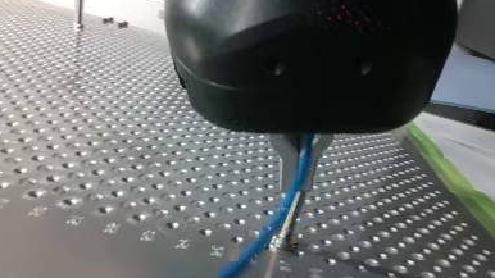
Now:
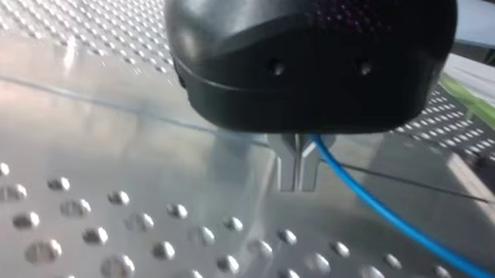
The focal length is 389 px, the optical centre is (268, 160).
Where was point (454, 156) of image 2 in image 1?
out of view
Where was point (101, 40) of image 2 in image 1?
[76, 175]
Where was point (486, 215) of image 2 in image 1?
out of view
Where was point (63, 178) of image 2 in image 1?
out of view
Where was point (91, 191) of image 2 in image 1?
out of view
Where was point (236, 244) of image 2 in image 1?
out of view
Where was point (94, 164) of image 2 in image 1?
out of view
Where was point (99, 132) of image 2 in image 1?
out of view
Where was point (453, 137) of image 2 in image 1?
[457, 270]
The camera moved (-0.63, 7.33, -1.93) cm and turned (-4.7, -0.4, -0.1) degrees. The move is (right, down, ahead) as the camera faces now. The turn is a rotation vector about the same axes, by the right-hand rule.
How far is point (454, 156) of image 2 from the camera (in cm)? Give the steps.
In image 1: out of view, so can't triangulate
Depth by eye ≈ 25.7 cm
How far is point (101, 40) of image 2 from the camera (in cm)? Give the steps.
In image 1: (76, 175)
Lens distortion: small
With the camera's turn undone = (76, 175) rotated by (4.7, 0.4, 0.1) degrees = (79, 143)
Shift in y = 143 − 40 = 103 px
Pixels from centre = 143 − 160 = -17 px
Depth = (focal length × move down − pixels from centre × move ahead) / shift = (389 × 7.33 − (-17) × (-1.93)) / 103 = (2851.37 − 32.81) / 103 = 2818.56 / 103 = 27.4 cm
